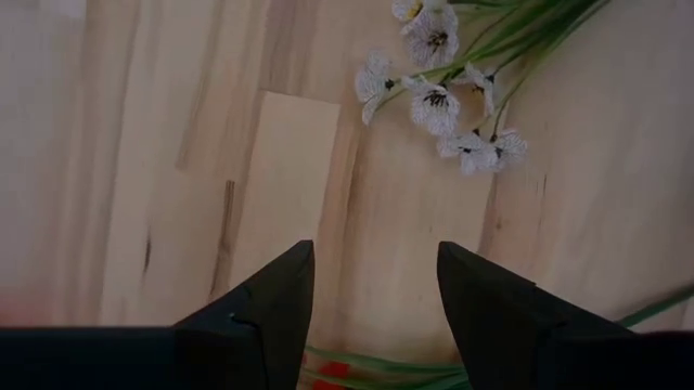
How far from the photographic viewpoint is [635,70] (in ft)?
0.649

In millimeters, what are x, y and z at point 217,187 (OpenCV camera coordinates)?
(-72, -6, 192)

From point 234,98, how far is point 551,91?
176 mm

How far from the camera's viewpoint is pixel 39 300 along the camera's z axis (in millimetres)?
193

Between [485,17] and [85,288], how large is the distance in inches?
10.53

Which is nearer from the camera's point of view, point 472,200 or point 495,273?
point 495,273

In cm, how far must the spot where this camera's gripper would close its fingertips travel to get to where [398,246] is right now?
9.3

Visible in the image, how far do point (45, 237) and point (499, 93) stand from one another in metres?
0.263

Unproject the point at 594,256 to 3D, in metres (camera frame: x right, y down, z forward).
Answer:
(0.146, 0.034, 0.207)

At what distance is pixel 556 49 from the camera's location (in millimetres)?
194

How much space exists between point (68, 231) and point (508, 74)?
257 mm

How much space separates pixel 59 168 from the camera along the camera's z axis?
0.187 m

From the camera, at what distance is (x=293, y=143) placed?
0.192 metres

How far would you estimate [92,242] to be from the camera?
0.628 feet

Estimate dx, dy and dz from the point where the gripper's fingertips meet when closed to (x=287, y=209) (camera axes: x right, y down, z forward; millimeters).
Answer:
(-44, -13, 86)

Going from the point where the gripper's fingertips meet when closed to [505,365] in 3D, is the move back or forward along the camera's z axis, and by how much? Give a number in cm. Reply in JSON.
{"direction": "back", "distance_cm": 4.0}

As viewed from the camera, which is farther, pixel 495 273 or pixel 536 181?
pixel 536 181

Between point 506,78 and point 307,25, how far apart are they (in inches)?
4.47

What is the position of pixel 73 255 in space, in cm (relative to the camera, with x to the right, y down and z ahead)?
(-15.2, 3.1, 19.2)

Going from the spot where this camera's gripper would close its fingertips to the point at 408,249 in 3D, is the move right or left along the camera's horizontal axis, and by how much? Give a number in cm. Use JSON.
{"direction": "right", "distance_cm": 2.3}

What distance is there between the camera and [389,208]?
0.650ft

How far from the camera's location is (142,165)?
0.620 ft

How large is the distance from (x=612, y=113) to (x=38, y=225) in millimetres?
327

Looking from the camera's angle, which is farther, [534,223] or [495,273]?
[534,223]

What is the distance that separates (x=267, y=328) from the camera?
2.41 inches
